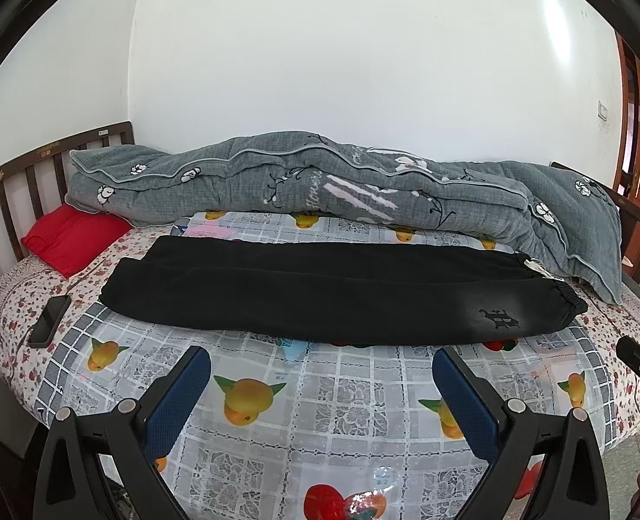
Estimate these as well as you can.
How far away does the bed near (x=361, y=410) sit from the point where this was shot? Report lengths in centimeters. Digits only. 26.3
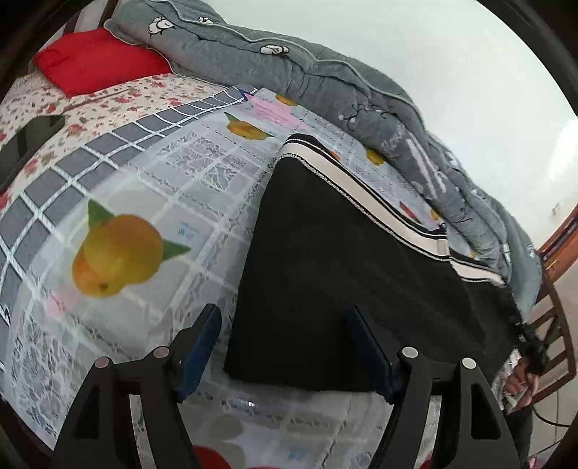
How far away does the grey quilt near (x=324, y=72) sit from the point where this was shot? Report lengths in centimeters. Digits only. 41.2
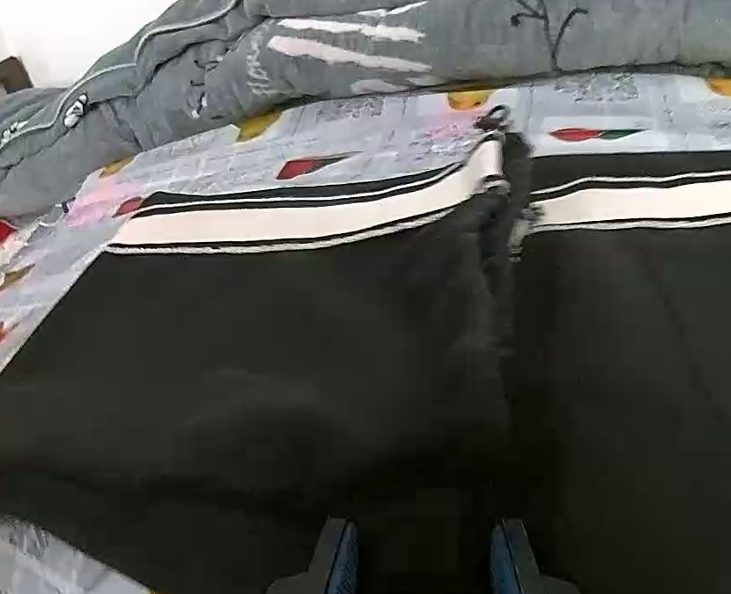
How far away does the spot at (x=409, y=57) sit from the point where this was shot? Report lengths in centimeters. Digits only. 49.7
